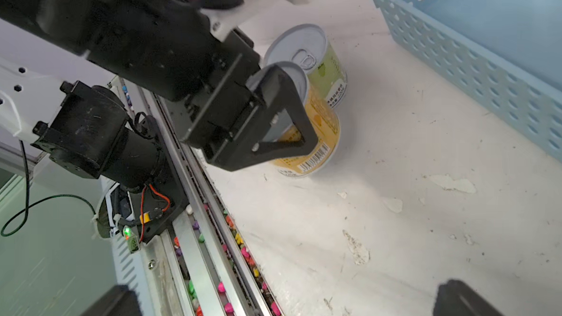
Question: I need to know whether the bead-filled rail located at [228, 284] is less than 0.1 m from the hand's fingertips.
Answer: no

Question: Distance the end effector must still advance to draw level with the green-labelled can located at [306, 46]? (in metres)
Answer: The green-labelled can located at [306, 46]: 0.262 m.

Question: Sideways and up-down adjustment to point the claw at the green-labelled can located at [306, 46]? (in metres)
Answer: 0.021 m to the right and 0.001 m up, then it's aligned.

